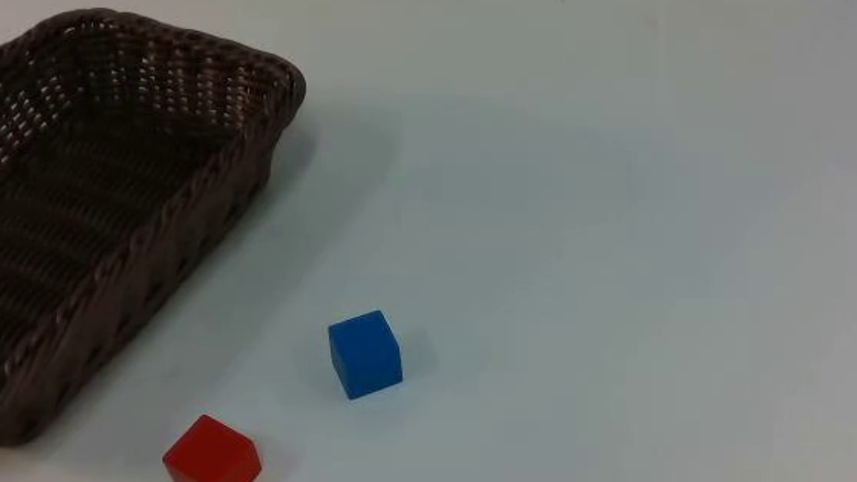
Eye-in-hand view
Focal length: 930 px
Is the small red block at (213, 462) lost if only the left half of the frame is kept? no
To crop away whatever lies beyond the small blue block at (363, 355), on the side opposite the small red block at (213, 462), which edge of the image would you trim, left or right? right
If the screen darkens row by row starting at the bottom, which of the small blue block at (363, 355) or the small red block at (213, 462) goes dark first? the small red block
